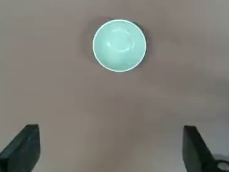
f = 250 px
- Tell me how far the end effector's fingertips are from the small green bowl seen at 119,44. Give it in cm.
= 44.9
